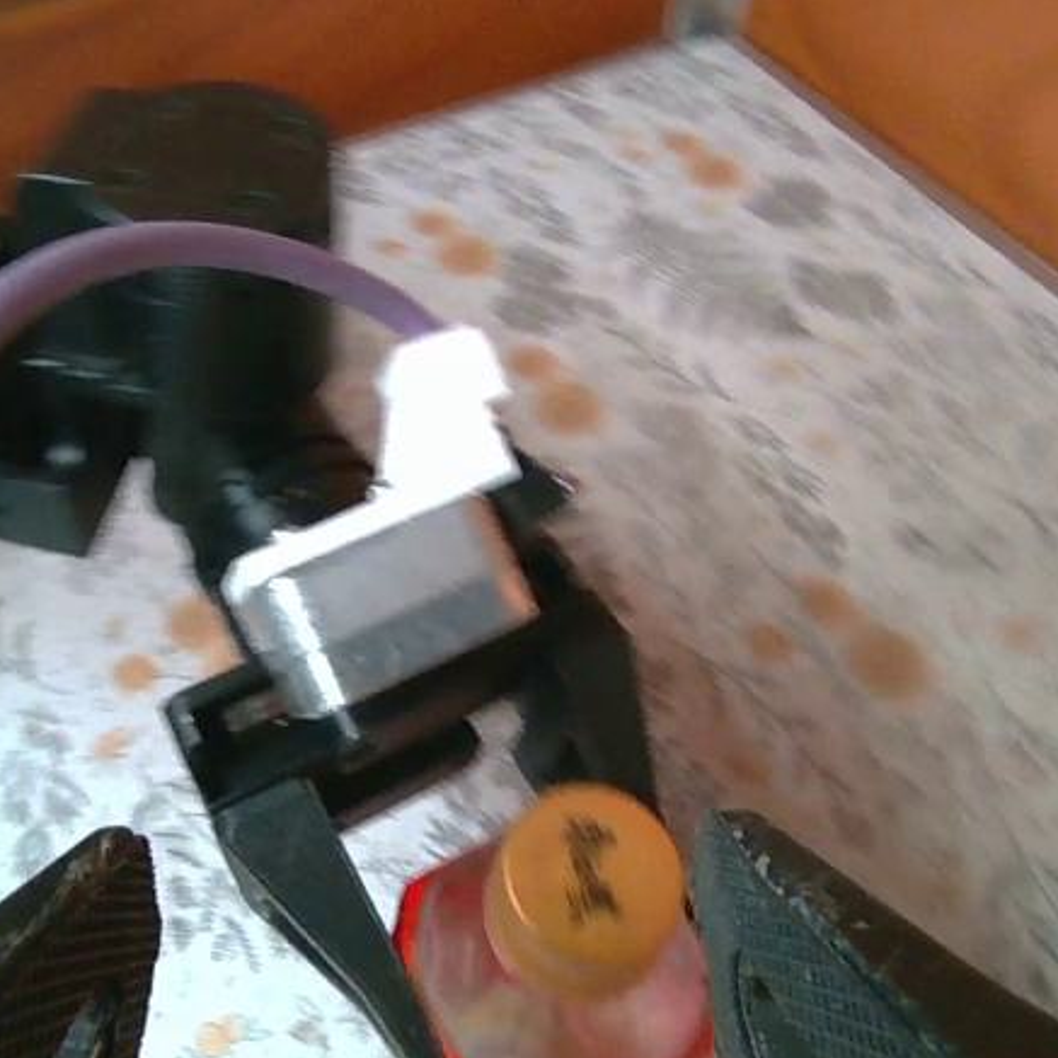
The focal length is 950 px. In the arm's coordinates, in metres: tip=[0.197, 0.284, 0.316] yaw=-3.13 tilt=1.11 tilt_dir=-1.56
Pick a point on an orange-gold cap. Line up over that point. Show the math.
Orange-gold cap: pixel (584, 899)
Going straight down, the gripper lands at: (435, 1034)
Gap right in the picture ≈ 0.023 m
Gap up in the picture ≈ 0.011 m
Picture right, in the arm's axes = (cos(yaw), sin(yaw)) = (cos(-3.13), sin(-3.13)) = (-1.000, -0.012)
Picture up, in the arm's axes = (-sin(yaw), cos(yaw)) = (0.012, -1.000)
Move = gap right × picture right + gap up × picture up = 0.023 × (-1.000, -0.012) + 0.011 × (0.012, -1.000) = (-0.023, -0.011) m
New position = tip + move = (0.197, 0.284) + (-0.023, -0.011) = (0.174, 0.273) m
Length of the move = √((-0.023)² + (-0.011)²) = 0.025 m
Lined up to begin with (within 0.02 m)? 0.025 ≥ 0.02, so no
